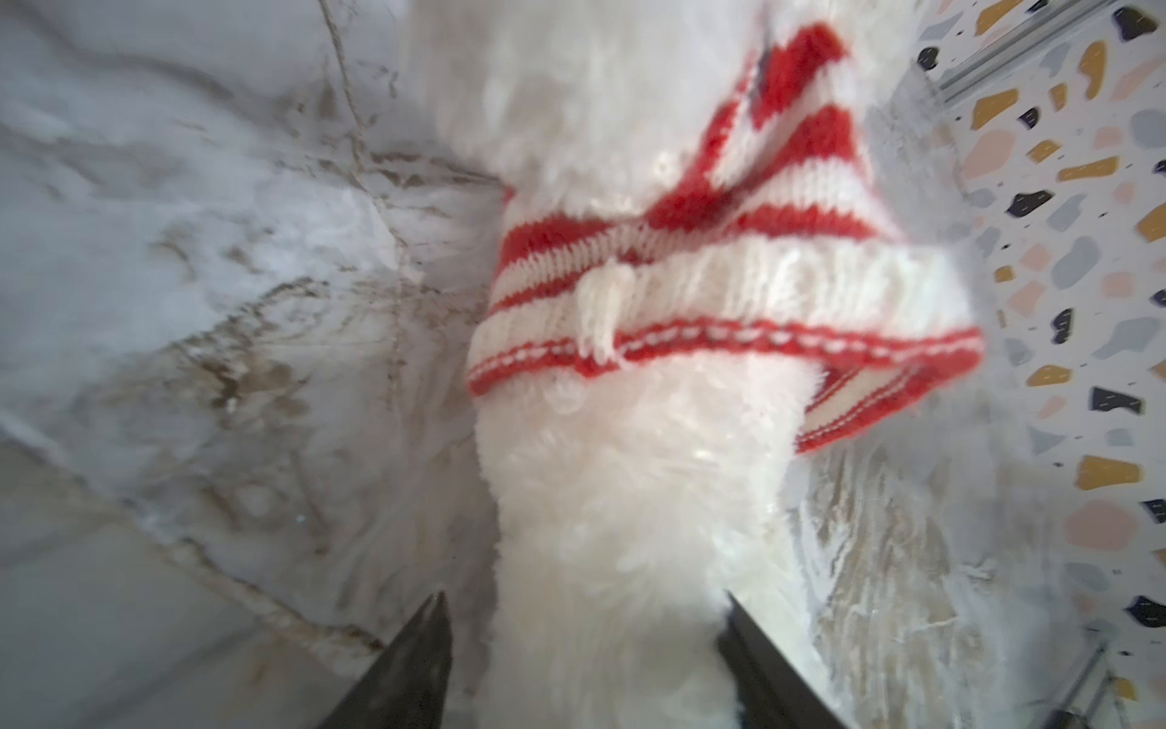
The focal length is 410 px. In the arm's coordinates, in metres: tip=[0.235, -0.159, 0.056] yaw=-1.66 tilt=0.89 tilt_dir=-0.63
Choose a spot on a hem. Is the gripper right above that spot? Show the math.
Hem: pixel (726, 296)
Going straight down, the gripper lands at: (493, 587)
Gap right in the picture ~ 0.002 m
Gap up in the picture ~ 0.056 m
Picture right, in the arm's axes = (cos(yaw), sin(yaw)) = (cos(-1.66), sin(-1.66)) = (-0.089, -0.996)
Picture up, in the arm's axes = (-sin(yaw), cos(yaw)) = (0.996, -0.089)
Move = gap right * picture right + gap up * picture up = 0.002 * (-0.089, -0.996) + 0.056 * (0.996, -0.089) = (0.056, -0.007) m
Target = tip + move = (0.235, -0.159) + (0.056, -0.007) = (0.291, -0.166) m
Distance to move = sqrt(0.056**2 + (-0.007)**2) = 0.056 m
Lined up (within 0.02 m)? 0.056 >= 0.02, so no
